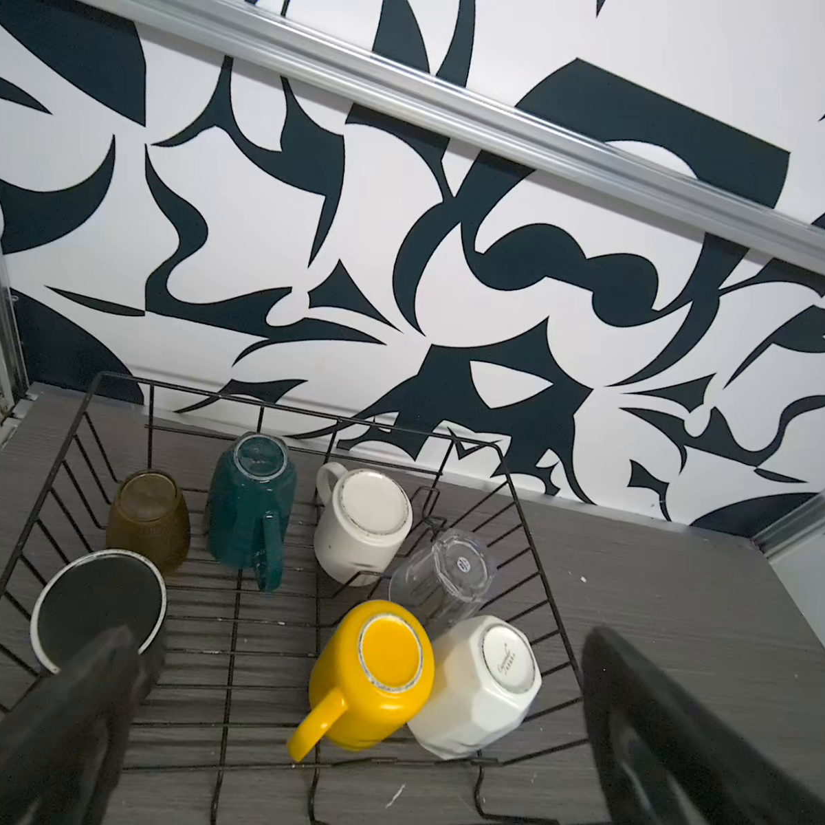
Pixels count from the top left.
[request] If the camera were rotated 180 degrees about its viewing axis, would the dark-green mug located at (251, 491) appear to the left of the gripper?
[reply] no
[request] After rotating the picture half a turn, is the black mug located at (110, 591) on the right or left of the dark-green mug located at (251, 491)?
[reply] right
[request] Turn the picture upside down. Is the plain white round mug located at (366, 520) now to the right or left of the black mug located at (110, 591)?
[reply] left
